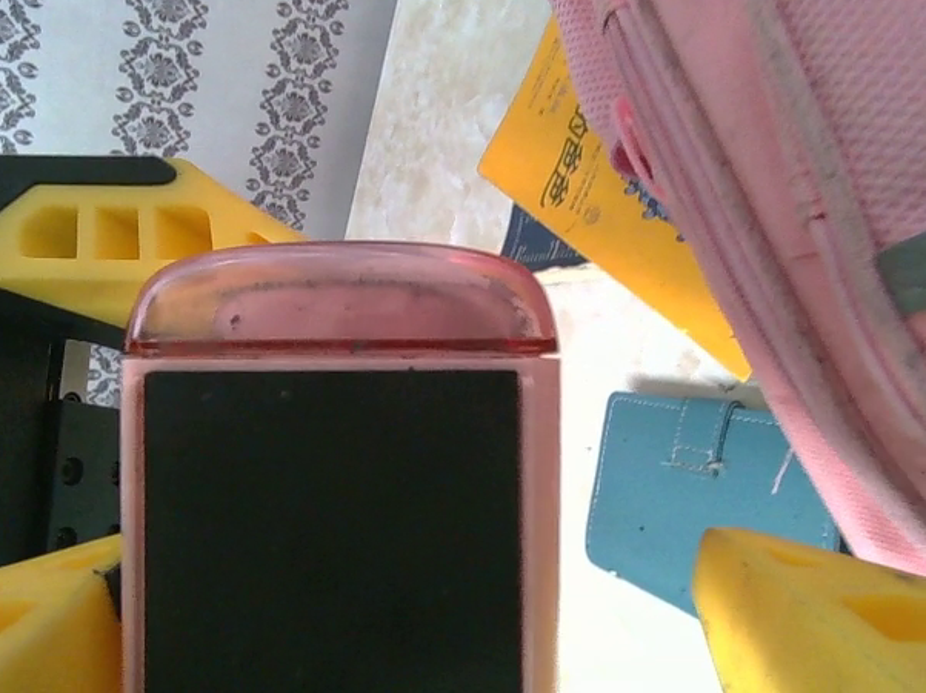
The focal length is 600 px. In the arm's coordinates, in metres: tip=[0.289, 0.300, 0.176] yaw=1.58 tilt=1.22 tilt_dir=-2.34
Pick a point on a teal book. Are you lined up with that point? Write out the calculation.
Teal book: at (680, 478)
Where the gripper would land if lowered vertically: right of the image
Gap right in the image: about -0.080 m
Gap up in the image: about 0.012 m
Image right, in the arm's axes = (cos(yaw), sin(yaw)) = (cos(1.58), sin(1.58)) = (-0.009, 1.000)
Image up, in the arm's axes = (-sin(yaw), cos(yaw)) = (-1.000, -0.009)
Move = gap right * image right + gap up * image up = -0.080 * (-0.009, 1.000) + 0.012 * (-1.000, -0.009) = (-0.011, -0.080) m
Goal = tip + move = (0.289, 0.300) + (-0.011, -0.080) = (0.278, 0.220) m
Length of the move = sqrt((-0.011)^2 + (-0.080)^2) = 0.081 m
Lined up (within 0.02 m)? 0.081 >= 0.02, so no
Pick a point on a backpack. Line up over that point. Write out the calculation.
Backpack: at (803, 140)
Where the gripper would land if lowered vertically: right of the image
Gap right in the image: about 0.040 m (as if seen from straight overhead; perspective puts the point's pixel left of the landing spot)
Gap up in the image: about 0.063 m
Image right, in the arm's axes = (cos(yaw), sin(yaw)) = (cos(1.58), sin(1.58)) = (-0.009, 1.000)
Image up, in the arm's axes = (-sin(yaw), cos(yaw)) = (-1.000, -0.009)
Move = gap right * image right + gap up * image up = 0.040 * (-0.009, 1.000) + 0.063 * (-1.000, -0.009) = (-0.063, 0.039) m
Goal = tip + move = (0.289, 0.300) + (-0.063, 0.039) = (0.226, 0.339) m
Length of the move = sqrt((-0.063)^2 + 0.039^2) = 0.074 m
Lined up before the move (within 0.02 m)? 0.074 >= 0.02, so no
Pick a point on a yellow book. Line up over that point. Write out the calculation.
Yellow book: at (588, 186)
Where the gripper would land if lowered vertically: right of the image
Gap right in the image: about -0.105 m
Gap up in the image: about 0.144 m
Image right, in the arm's axes = (cos(yaw), sin(yaw)) = (cos(1.58), sin(1.58)) = (-0.009, 1.000)
Image up, in the arm's axes = (-sin(yaw), cos(yaw)) = (-1.000, -0.009)
Move = gap right * image right + gap up * image up = -0.105 * (-0.009, 1.000) + 0.144 * (-1.000, -0.009) = (-0.143, -0.106) m
Goal = tip + move = (0.289, 0.300) + (-0.143, -0.106) = (0.146, 0.194) m
Length of the move = sqrt((-0.143)^2 + (-0.106)^2) = 0.178 m
Lined up before the move (within 0.02 m)? 0.178 >= 0.02, so no
